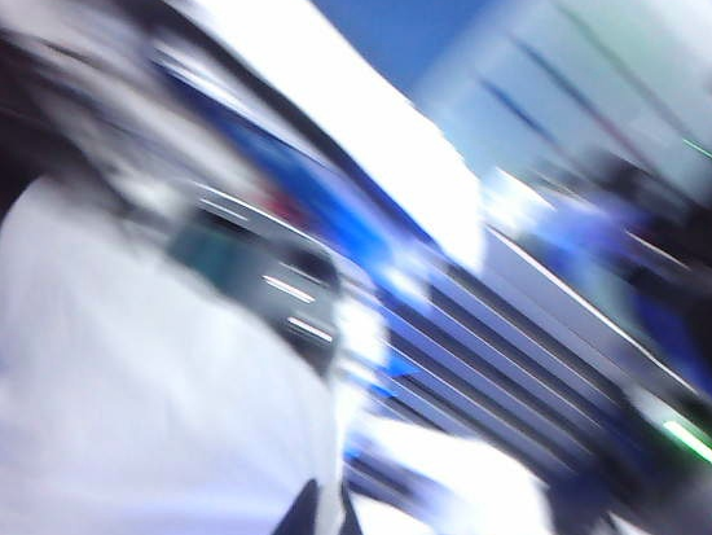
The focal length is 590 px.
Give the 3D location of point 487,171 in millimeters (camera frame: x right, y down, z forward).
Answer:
(178, -130, 786)

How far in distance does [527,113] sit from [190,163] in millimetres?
460

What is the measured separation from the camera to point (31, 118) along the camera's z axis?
0.340 m

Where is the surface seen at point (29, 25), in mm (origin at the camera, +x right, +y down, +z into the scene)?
(-234, -174, 431)

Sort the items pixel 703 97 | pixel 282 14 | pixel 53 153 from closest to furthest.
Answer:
1. pixel 53 153
2. pixel 282 14
3. pixel 703 97

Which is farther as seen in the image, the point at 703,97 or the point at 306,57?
the point at 703,97

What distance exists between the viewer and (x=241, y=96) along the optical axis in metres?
0.427

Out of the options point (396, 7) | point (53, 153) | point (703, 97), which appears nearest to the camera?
point (53, 153)

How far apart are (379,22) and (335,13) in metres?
0.048

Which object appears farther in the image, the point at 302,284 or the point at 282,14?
the point at 282,14

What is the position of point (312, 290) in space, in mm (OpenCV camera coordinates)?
(-26, 14, 360)

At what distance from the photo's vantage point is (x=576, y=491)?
1.494 ft

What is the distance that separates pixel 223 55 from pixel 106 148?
0.105 metres

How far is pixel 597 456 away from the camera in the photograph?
18.02 inches

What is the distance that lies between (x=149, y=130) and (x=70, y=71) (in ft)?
0.211

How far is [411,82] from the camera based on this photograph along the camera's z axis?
0.660 metres

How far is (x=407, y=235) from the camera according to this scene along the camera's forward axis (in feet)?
1.588

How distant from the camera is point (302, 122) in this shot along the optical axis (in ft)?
1.480

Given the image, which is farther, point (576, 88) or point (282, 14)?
point (576, 88)

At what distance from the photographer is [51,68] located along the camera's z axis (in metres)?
0.422

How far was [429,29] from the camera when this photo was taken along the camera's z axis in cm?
63.1

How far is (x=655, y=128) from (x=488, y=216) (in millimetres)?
240

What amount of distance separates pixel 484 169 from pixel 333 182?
0.380m
